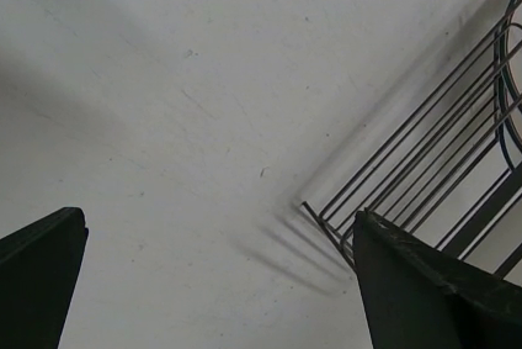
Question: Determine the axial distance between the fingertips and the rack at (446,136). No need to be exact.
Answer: Measured along the approach axis, the fingertips are short of the rack at (446,136) by 249 mm.

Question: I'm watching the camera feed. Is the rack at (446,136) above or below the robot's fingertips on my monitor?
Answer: The rack at (446,136) appears above the robot's fingertips in the picture.

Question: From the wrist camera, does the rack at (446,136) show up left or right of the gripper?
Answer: In the photo, the rack at (446,136) is found to the right of the gripper.

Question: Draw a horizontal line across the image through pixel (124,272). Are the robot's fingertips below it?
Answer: No.

